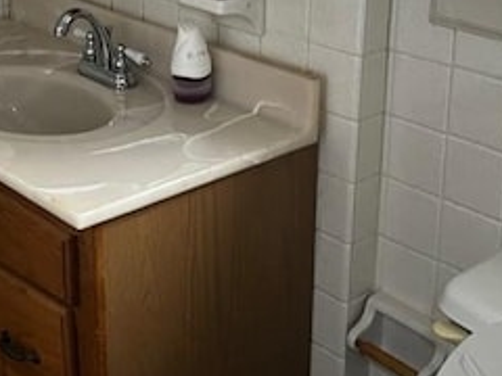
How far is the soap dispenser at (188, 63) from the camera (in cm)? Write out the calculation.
Edges: (192, 23), (191, 103)
Physical span ~ 13.6 cm
Apparent span = sqrt((192 - 191)**2 + (103 - 23)**2) = 80 px
Focal length ~ 990 px
Distance from the camera = focal length * physical span / apparent span = 990 * 13.6 / 80 = 168.3 cm
